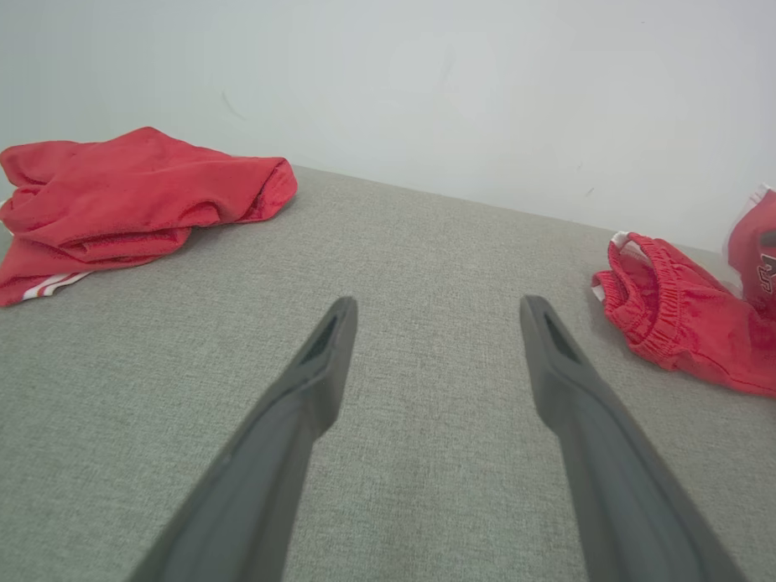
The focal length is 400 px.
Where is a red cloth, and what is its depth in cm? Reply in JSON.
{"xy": [110, 201], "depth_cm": 26.5}
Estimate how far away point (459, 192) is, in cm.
67.7
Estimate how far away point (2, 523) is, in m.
0.162
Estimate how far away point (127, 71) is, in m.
0.581
